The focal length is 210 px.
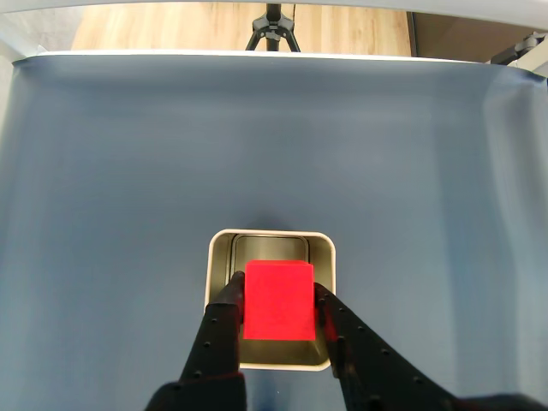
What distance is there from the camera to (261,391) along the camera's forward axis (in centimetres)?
18.3

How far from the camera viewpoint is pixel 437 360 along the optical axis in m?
0.190

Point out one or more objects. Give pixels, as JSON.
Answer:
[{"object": "tin container", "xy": [220, 244]}, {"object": "red cube", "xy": [278, 301]}]

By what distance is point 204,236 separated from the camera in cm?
19.4

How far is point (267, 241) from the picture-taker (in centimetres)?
18.7

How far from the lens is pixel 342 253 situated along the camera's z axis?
0.638ft

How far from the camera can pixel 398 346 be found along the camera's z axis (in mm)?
190
